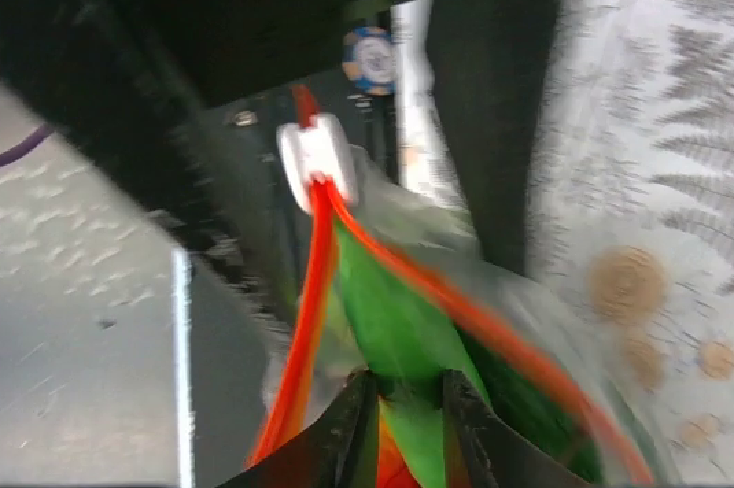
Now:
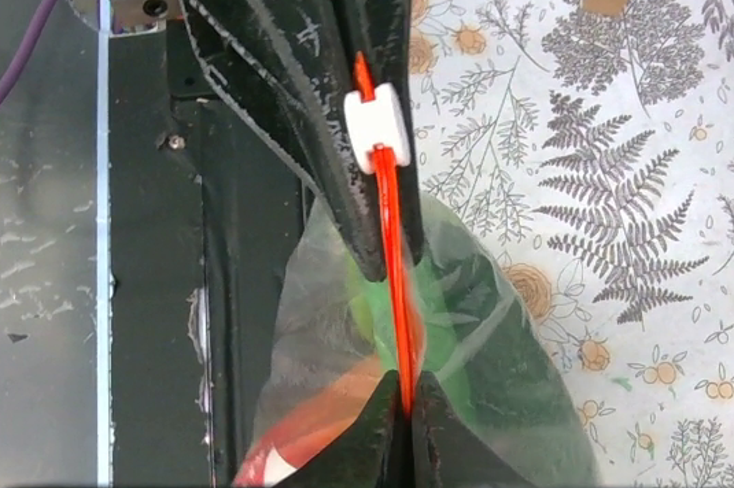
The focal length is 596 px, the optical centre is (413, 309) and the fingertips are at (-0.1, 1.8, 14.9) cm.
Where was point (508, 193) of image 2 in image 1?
[615, 161]
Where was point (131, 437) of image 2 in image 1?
[207, 427]
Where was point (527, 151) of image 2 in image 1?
[641, 106]
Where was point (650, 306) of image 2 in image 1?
out of view
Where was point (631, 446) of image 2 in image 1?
out of view
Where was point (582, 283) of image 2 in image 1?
[706, 270]
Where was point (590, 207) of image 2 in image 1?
[721, 174]
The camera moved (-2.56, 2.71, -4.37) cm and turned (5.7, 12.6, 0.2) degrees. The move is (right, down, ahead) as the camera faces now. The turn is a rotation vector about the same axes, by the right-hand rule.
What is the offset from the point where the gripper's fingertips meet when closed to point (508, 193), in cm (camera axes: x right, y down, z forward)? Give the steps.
Match in image 1: (615, 161)
Lens distortion: small
Corrected for the turn = (615, 161) rotated by (-5.7, -12.6, -0.2) degrees = (474, 228)
Parallax in y = 228 - 193 = 35 px
Pixels from centre = 228 - 309 = -81 px
Depth = (focal length · move down - pixels from centre · move ahead) / parallax = (596 · 2.71 - (-81) · (-4.37)) / 35 = (1615.16 - 353.97) / 35 = 1261.19 / 35 = 36.0 cm
Right of the camera = (x - centre x) · depth / focal length = (508 - 413) · 36.0 / 596 = 5.7 cm
Down from the camera = (y - centre y) · depth / focal length = (193 - 309) · 36.0 / 596 = -7.0 cm
Offset = (right, down, depth) - fingertips = (5.7, -7.0, 36.0) - (-0.1, 1.8, 14.9) = (5.8, -8.8, 21.1) cm
Between the fingers? no
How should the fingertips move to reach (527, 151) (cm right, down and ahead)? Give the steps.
Match in image 1: (641, 106)
Lens distortion: small
Corrected for the turn = (641, 106) rotated by (-5.7, -12.6, -0.2) degrees = (496, 179)
Parallax in x = 496 - 527 = -31 px
Pixels from centre = 496 - 413 = 83 px
Depth = (focal length · move right - pixels from centre · move ahead) / parallax = (596 · (-2.56) - 83 · (-4.37)) / (-31) = (-1525.76 - (-362.71)) / (-31) = -1163.05 / (-31) = 37.5 cm
Right of the camera = (x - centre x) · depth / focal length = (527 - 413) · 37.5 / 596 = 7.2 cm
Down from the camera = (y - centre y) · depth / focal length = (151 - 309) · 37.5 / 596 = -9.9 cm
Offset = (right, down, depth) - fingertips = (7.2, -9.9, 37.5) - (-0.1, 1.8, 14.9) = (7.3, -11.7, 22.6) cm
Between the fingers? no
